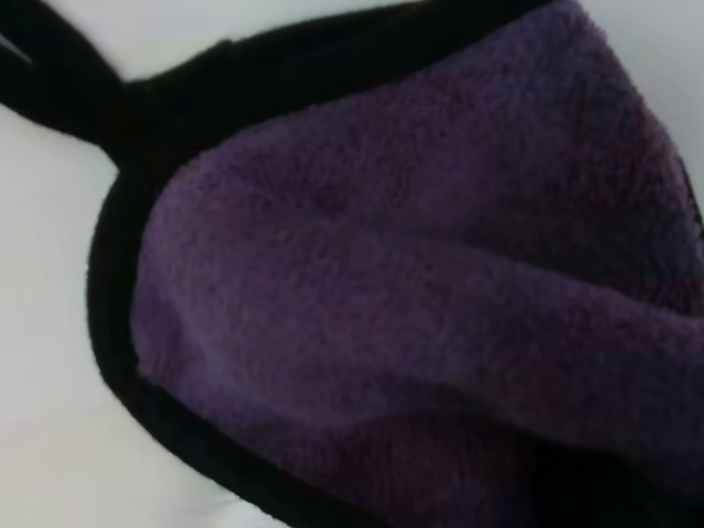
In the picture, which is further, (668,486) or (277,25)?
(277,25)

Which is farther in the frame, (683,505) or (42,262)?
(42,262)

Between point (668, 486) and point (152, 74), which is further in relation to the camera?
point (152, 74)

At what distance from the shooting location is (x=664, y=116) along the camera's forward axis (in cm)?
13.5

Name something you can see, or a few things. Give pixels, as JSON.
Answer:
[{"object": "purple rag", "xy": [418, 276]}]

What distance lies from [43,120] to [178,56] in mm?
28

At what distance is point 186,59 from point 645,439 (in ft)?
0.340

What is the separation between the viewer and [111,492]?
13.3 centimetres

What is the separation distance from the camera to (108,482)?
0.133m

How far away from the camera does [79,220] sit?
130 mm

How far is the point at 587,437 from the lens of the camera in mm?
105

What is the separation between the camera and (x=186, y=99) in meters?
0.127

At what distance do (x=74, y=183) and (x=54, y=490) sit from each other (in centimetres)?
6.0

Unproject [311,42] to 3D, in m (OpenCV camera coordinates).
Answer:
(-0.006, -0.043, 0.127)

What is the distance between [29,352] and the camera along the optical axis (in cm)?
13.1

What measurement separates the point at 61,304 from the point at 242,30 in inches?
2.50

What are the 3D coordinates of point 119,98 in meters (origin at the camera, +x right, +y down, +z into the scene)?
(-0.043, -0.033, 0.128)

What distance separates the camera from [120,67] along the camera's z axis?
0.421ft
